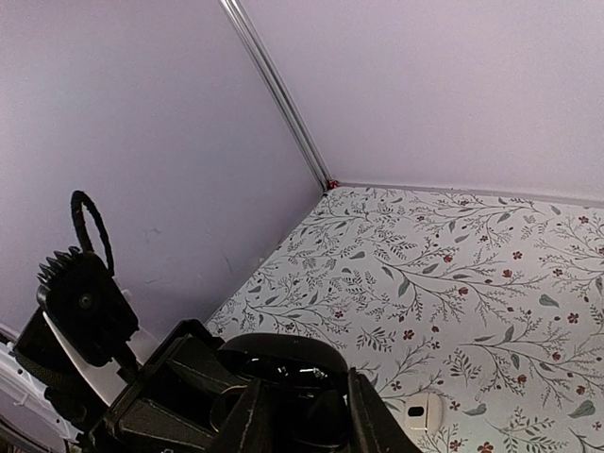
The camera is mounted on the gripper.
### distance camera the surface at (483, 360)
It's roughly 33.5 cm from the lens.

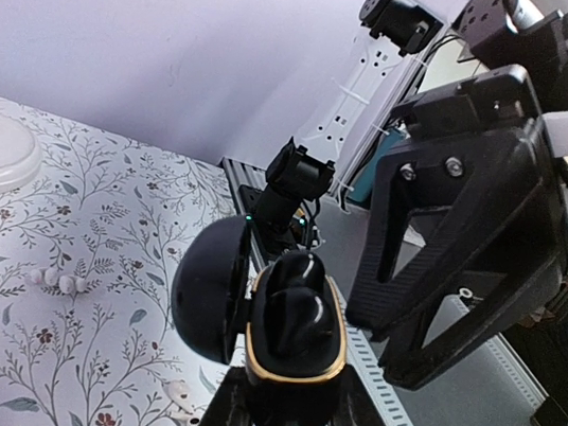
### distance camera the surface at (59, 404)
It's roughly 20.6 cm from the lens.

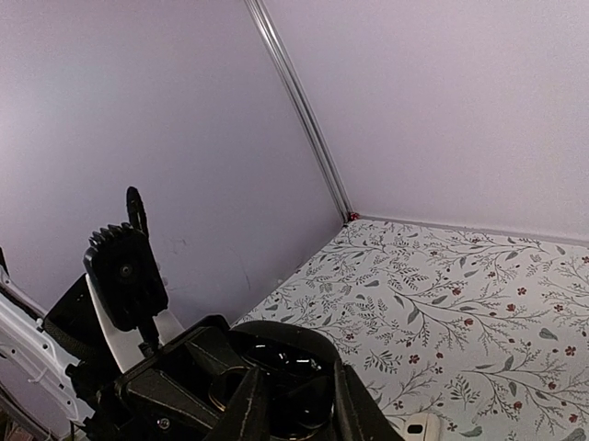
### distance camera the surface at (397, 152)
It's roughly 68.5 cm from the lens.

